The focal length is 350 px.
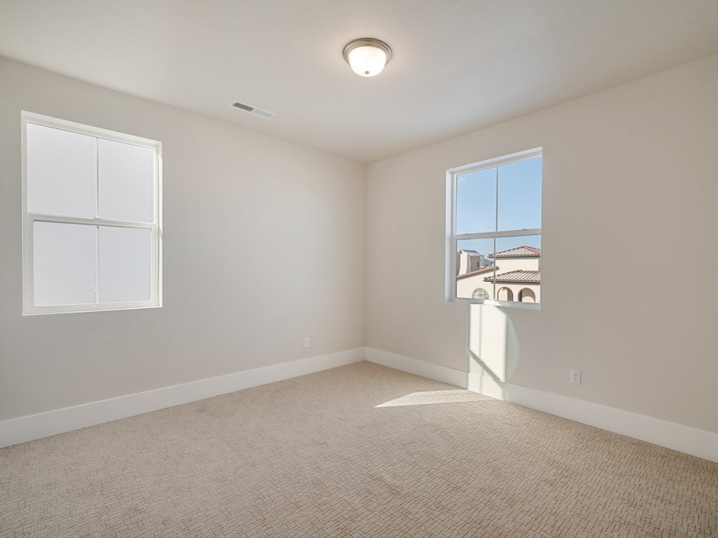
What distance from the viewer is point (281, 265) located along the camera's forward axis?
14.1 feet

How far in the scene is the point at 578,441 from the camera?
2.63 metres

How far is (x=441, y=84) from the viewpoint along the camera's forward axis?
9.35ft

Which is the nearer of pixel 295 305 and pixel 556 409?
pixel 556 409

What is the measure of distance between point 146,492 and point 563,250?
3.59m

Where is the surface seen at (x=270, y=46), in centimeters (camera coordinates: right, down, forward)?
(-60, -154, 245)

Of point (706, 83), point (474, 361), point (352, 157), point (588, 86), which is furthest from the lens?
point (352, 157)

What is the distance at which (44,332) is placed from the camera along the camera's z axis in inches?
113

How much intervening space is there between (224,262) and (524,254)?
3.13 meters

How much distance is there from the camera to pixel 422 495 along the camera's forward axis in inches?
80.0

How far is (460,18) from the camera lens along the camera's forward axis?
2.11 m

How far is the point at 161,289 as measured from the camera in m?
3.41

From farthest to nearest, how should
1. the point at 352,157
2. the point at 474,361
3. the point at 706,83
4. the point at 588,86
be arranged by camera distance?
1. the point at 352,157
2. the point at 474,361
3. the point at 588,86
4. the point at 706,83

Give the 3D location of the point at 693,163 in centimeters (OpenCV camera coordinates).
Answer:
(242, -76, 243)

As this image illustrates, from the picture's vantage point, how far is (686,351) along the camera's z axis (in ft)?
8.06

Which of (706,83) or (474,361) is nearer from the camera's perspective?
(706,83)

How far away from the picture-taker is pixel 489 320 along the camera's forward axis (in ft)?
12.0

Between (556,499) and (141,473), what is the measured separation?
256cm

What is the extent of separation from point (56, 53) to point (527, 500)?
431 centimetres

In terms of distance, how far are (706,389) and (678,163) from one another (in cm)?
164

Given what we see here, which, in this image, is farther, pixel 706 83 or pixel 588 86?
pixel 588 86

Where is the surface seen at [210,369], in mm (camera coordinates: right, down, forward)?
(-1529, 1047, 3709)

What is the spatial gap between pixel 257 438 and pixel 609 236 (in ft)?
10.8
